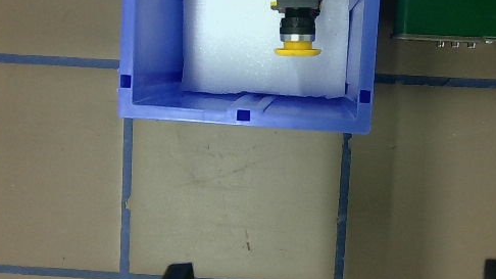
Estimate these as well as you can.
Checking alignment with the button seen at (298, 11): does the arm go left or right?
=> Should be left.
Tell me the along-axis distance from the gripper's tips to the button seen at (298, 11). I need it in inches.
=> The button seen at (298, 11) is 8.8 inches ahead.
